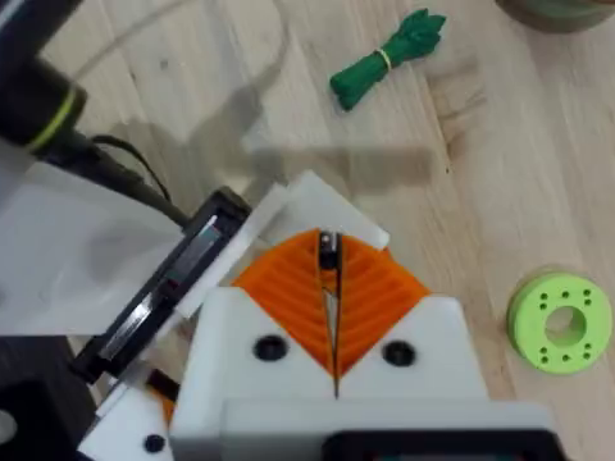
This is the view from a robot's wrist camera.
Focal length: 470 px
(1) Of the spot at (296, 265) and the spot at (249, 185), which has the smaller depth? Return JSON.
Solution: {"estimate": "spot at (296, 265)"}
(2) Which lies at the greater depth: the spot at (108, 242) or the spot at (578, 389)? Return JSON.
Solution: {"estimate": "spot at (578, 389)"}
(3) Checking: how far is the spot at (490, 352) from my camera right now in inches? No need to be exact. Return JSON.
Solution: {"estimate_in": 17}
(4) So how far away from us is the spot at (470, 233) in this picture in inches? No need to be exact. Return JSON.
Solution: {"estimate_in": 16}
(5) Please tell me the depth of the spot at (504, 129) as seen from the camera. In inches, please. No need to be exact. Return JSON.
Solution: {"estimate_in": 16}
